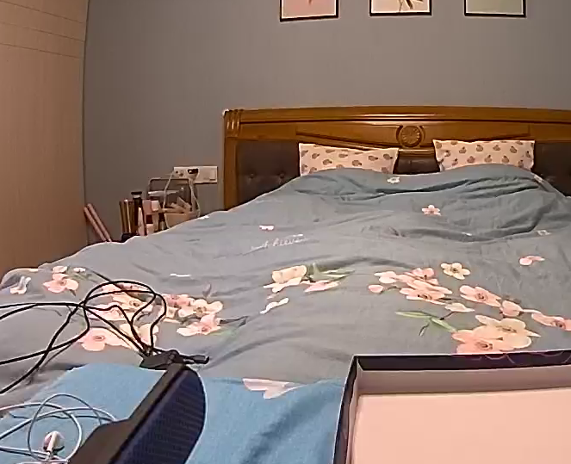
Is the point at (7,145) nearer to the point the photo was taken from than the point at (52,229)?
Yes
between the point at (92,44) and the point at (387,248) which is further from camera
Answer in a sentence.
The point at (92,44) is the farther one.
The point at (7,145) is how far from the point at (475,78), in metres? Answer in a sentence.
That's roughly 2.27 m.
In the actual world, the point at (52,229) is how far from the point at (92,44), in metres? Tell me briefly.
Best guess: 1.05 m.
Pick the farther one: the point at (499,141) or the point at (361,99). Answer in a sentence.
The point at (361,99) is further.
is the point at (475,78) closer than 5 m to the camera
Yes
